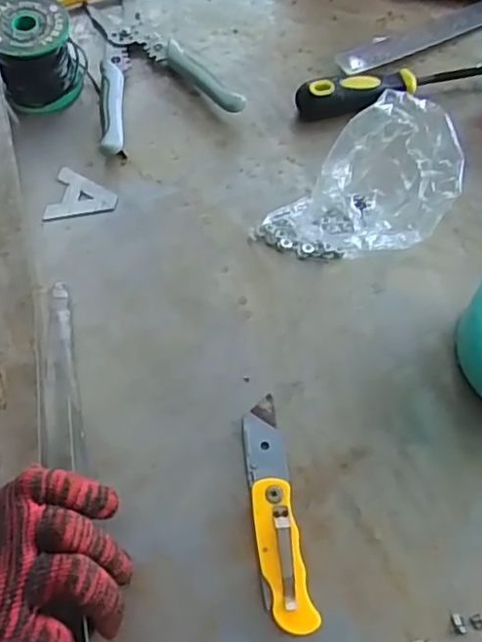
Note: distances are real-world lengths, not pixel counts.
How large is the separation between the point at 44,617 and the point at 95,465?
106mm

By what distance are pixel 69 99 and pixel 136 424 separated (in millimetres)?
302

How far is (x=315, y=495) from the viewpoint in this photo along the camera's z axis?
41.9cm

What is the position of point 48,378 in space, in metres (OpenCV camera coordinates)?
(-0.137, 0.041, 0.445)

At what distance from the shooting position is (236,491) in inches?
16.37

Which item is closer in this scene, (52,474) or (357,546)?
(52,474)

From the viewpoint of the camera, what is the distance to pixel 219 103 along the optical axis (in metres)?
0.542

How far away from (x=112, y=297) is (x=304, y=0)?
0.384 m

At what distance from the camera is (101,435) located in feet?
1.409

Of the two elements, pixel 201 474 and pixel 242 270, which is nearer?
pixel 201 474

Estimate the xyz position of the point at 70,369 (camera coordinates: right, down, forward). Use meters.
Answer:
(-0.122, 0.035, 0.447)

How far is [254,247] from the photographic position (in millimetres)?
499

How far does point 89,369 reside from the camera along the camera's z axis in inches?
17.64

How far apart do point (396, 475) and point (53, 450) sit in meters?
0.232

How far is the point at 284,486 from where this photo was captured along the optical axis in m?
0.410

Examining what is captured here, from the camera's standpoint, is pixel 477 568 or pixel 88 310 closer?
pixel 477 568

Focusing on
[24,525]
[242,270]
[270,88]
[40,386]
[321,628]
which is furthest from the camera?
[270,88]

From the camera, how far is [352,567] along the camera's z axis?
15.75 inches

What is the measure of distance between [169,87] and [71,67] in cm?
8.9

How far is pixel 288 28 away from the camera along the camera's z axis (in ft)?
2.001

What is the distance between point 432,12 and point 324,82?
183 millimetres

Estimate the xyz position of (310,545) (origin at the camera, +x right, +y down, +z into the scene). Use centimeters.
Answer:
(4.4, 14.2, 40.4)

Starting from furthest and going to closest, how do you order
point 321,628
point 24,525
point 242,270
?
point 242,270 > point 321,628 > point 24,525
